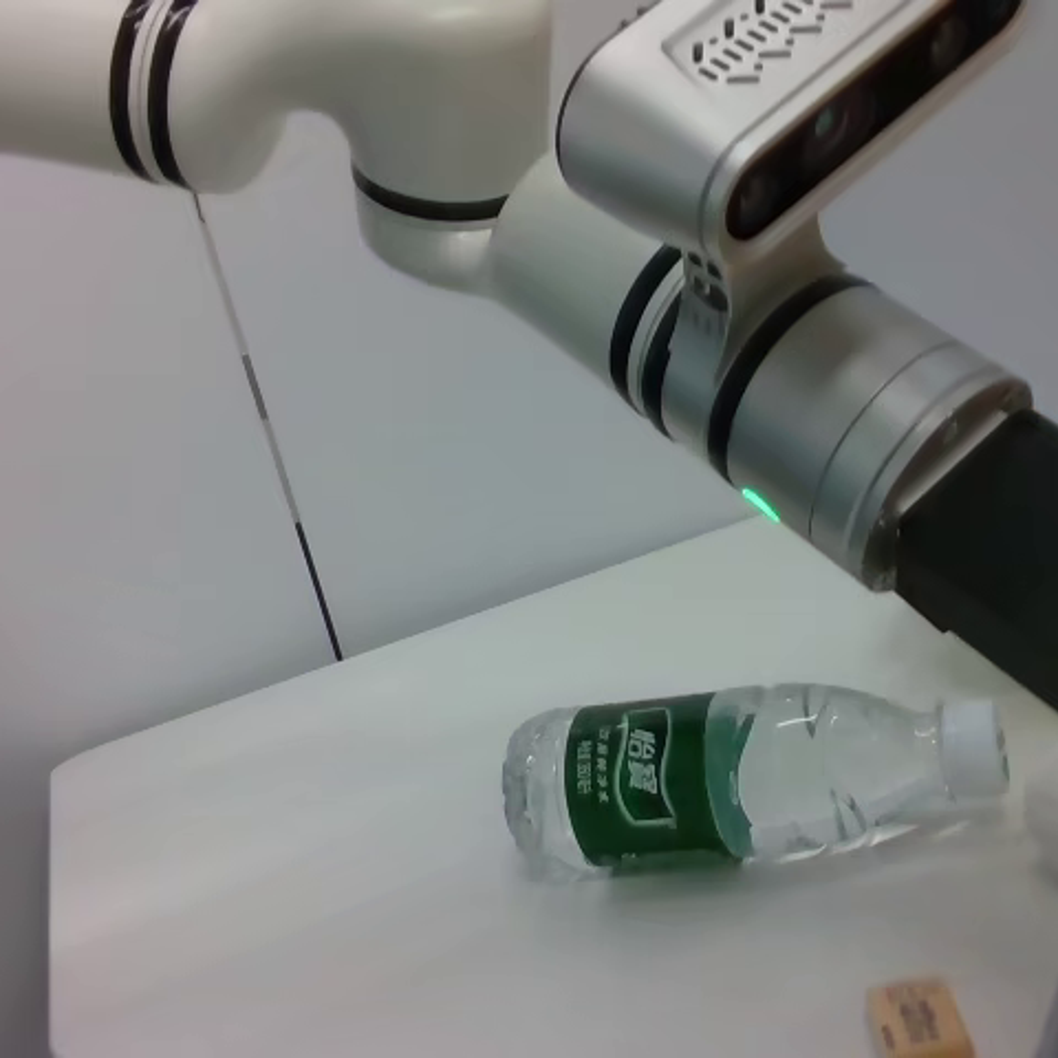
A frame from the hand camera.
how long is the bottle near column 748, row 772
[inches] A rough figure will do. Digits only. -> 7
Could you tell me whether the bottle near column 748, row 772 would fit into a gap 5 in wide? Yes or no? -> yes
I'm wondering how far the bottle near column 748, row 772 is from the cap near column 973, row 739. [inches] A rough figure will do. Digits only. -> 3
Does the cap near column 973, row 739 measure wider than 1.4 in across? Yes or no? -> no
